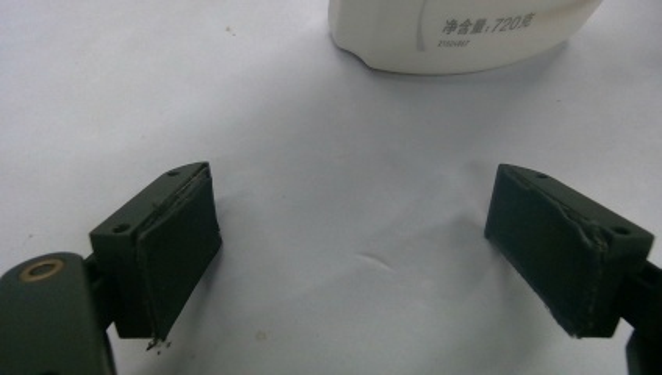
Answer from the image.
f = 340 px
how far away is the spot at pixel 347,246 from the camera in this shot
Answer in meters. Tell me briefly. Seen from the camera, the spot at pixel 347,246 lies at a depth of 0.102 meters.
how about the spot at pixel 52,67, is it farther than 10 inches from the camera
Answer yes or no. No
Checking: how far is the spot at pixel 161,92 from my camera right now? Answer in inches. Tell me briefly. From the lens, the spot at pixel 161,92 is about 4.8 inches away.
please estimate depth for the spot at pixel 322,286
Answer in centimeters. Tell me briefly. Looking through the camera, the spot at pixel 322,286 is about 9.7 centimeters away.
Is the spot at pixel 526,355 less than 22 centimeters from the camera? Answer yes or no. Yes
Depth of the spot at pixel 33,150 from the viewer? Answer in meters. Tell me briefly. The spot at pixel 33,150 appears at a camera distance of 0.113 meters.
